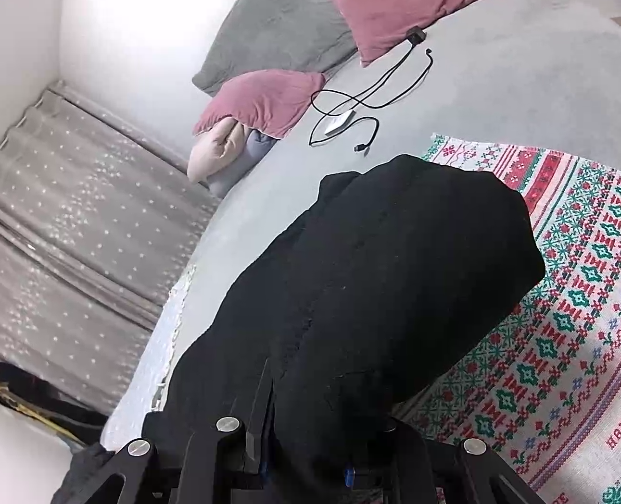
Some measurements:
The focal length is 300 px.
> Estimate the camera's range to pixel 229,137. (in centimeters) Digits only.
126.4
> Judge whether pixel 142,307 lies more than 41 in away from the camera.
yep
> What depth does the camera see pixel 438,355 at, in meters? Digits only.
0.075
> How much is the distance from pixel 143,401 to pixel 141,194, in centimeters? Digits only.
201.9
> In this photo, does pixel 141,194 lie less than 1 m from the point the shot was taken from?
nope
